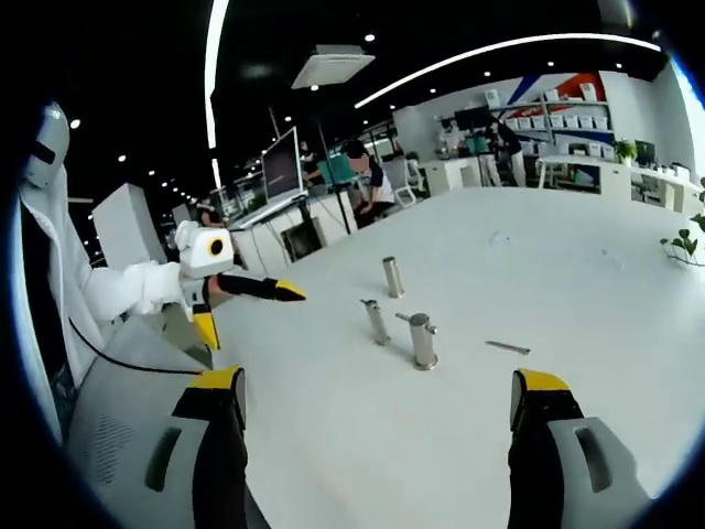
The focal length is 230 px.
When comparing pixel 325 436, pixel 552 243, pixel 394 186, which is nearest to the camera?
pixel 325 436

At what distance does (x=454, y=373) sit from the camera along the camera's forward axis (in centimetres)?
21.0

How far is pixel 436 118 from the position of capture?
14.793 ft

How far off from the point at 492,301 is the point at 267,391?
0.32m

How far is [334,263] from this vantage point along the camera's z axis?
0.57 metres

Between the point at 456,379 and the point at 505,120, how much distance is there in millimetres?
5548

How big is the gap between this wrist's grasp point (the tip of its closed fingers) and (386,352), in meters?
0.15

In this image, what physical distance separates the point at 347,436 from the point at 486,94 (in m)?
5.91

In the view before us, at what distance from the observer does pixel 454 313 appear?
291 mm

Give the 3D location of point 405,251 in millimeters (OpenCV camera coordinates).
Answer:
(88, -40, 517)

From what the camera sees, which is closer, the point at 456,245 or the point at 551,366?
the point at 551,366

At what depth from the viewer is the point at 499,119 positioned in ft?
12.07

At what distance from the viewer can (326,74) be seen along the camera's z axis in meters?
2.44

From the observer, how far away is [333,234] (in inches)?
87.20

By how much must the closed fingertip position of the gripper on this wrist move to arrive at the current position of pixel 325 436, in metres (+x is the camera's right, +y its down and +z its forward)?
(-0.042, 0.095, 0.052)

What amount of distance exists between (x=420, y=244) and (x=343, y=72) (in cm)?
345.8

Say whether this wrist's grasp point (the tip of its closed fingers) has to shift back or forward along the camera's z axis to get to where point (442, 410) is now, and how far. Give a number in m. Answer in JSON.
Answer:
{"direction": "forward", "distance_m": 0.051}

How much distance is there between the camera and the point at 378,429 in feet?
0.58

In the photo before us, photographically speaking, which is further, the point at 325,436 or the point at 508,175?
the point at 508,175

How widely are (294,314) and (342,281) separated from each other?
4.70 inches

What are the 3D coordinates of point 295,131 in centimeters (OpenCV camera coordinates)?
(-23.6, -46.4, 66.4)

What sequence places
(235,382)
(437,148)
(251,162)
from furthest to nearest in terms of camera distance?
(437,148) > (251,162) > (235,382)

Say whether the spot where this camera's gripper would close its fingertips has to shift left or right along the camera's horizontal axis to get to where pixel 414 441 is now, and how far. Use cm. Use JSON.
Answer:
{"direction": "right", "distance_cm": 3.7}

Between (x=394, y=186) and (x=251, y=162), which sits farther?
(x=251, y=162)

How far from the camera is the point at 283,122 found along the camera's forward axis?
12.053 ft

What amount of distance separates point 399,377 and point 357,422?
66 mm

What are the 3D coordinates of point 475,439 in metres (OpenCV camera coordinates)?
(0.089, 0.138, 0.139)
